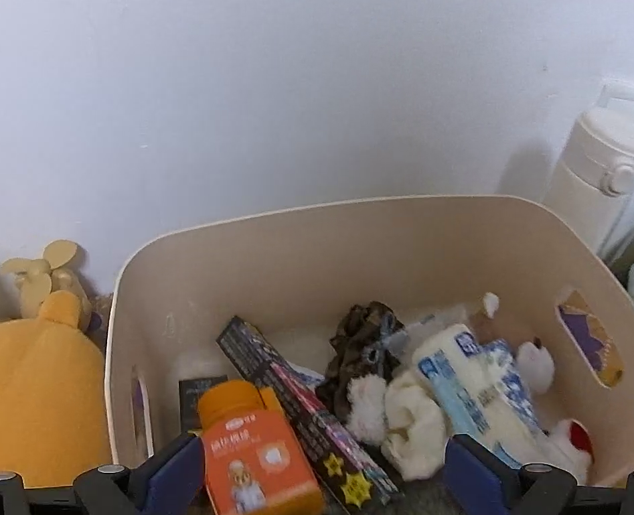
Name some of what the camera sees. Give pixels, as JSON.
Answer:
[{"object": "white wrapped snack pack", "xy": [474, 393]}, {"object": "beige container", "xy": [367, 206]}, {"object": "orange cotton-ball bottle", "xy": [254, 460]}]

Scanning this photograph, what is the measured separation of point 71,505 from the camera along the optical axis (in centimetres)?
8.3

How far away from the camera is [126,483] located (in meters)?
0.097

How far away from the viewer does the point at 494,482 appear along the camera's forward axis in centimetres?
10.0

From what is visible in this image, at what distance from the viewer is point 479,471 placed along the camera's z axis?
0.109m

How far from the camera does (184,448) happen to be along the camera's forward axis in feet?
0.395

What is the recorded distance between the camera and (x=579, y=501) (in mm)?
81

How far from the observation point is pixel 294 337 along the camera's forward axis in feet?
1.111
